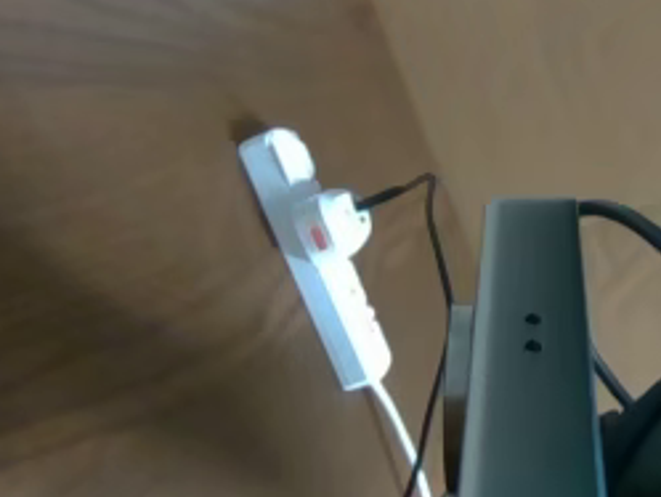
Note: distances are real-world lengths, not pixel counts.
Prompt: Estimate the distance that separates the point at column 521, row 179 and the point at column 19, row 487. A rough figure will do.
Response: Roughly 0.73 metres

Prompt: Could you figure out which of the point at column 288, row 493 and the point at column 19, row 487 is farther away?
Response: The point at column 288, row 493

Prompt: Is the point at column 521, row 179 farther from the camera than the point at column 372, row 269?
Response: Yes

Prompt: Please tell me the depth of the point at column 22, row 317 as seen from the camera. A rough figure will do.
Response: Roughly 0.45 metres

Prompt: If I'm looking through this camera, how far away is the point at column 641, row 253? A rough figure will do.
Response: Roughly 0.97 metres

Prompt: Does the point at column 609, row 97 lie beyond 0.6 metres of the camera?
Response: Yes

